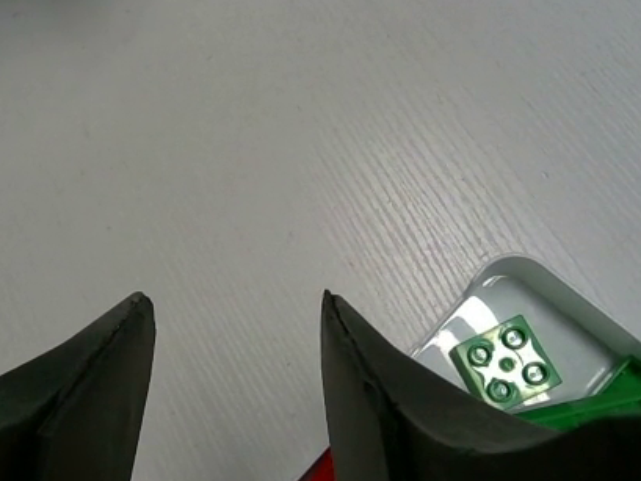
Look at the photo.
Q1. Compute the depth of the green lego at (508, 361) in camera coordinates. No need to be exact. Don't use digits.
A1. two hundred sixty-nine millimetres

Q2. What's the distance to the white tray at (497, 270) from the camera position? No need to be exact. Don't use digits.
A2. two hundred eighty-seven millimetres

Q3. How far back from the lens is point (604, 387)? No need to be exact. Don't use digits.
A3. two hundred sixty-four millimetres

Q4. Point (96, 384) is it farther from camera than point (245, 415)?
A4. no

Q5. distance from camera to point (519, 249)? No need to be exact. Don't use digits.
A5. two hundred ninety-three millimetres

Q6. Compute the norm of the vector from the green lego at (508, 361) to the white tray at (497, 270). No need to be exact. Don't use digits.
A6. forty-two millimetres

